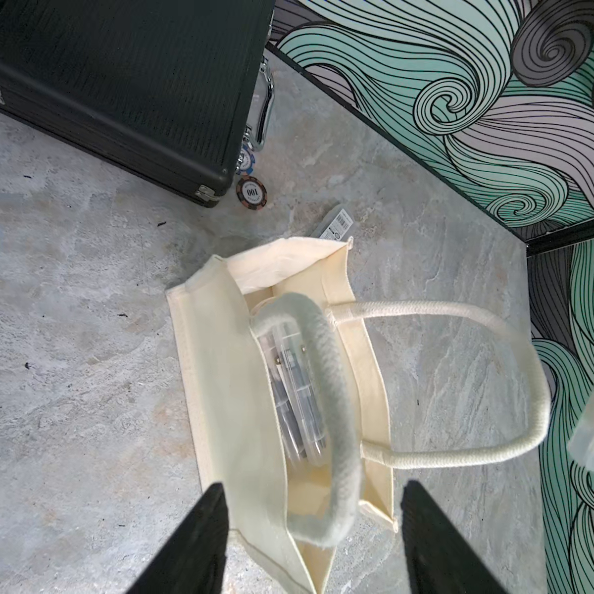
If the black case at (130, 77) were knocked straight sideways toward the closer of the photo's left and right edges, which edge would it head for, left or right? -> Left.
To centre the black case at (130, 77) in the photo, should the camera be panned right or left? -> Left.
